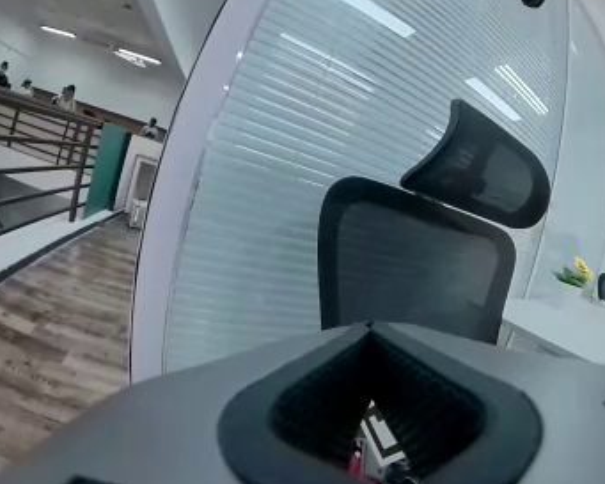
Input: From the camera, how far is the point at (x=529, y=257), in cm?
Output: ~75.0 centimetres.
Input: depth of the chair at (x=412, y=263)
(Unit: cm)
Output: ~47.0 centimetres.
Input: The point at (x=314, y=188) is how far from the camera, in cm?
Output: ~48.1 centimetres.
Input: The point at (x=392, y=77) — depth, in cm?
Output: ~46.1 centimetres.
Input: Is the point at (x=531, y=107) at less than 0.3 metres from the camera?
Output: No.
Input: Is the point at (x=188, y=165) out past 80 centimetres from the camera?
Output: No.
